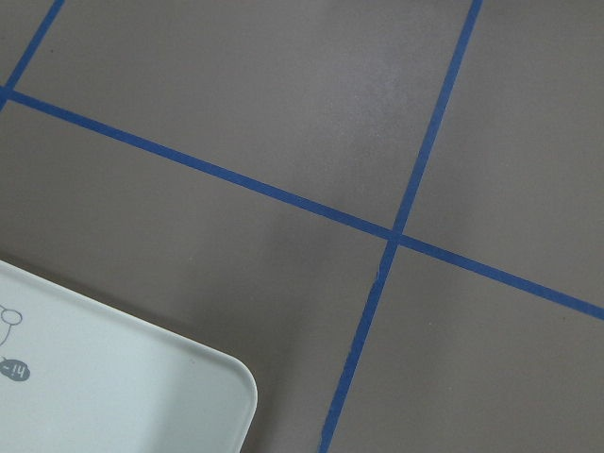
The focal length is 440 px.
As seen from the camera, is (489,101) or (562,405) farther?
(489,101)

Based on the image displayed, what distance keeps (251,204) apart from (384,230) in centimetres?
12.6

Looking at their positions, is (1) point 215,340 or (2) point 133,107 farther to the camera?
(2) point 133,107

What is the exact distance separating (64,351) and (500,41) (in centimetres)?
50.7

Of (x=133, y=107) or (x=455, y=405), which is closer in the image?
(x=455, y=405)

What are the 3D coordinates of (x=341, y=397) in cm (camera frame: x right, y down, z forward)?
(3.3, 14.7, 37.1)

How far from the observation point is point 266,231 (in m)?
0.400

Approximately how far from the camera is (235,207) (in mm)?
404

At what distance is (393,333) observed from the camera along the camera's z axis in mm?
382

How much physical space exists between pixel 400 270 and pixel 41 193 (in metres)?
0.339

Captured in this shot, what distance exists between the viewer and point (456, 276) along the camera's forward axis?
0.393 meters

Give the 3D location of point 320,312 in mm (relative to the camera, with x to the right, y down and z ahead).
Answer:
(16, 78, 385)

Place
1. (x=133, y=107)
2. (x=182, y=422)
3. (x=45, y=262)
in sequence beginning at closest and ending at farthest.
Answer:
(x=182, y=422) < (x=45, y=262) < (x=133, y=107)

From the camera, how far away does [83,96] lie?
0.426m

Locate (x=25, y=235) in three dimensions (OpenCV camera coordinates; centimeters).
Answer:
(-25.3, 1.0, 39.7)

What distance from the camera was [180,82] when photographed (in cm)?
43.0

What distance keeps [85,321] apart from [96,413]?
78 millimetres

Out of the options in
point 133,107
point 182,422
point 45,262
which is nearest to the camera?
point 182,422

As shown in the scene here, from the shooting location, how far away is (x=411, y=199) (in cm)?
40.7

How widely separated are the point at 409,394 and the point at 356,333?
0.219 ft

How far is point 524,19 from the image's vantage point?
0.447 metres

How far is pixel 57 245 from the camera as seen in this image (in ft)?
1.298

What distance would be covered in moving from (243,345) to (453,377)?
0.601 feet
